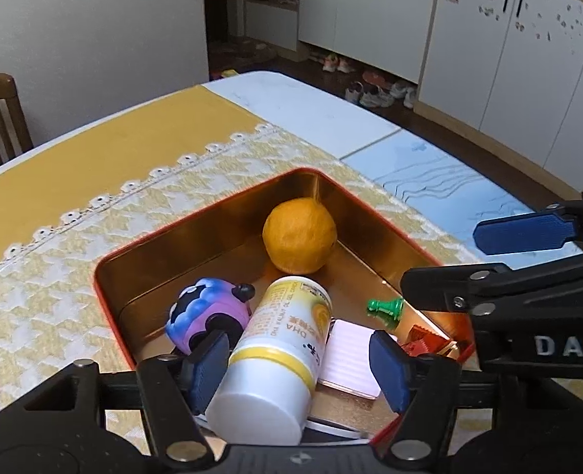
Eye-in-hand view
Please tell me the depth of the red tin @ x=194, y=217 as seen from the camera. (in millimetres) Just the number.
256
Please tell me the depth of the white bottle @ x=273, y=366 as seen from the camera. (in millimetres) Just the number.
162
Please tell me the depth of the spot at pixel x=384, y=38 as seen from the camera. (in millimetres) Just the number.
1963
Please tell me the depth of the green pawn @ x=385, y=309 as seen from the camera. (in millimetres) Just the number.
266
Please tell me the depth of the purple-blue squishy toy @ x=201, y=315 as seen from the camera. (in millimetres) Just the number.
204
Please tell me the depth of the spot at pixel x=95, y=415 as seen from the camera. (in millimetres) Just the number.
68
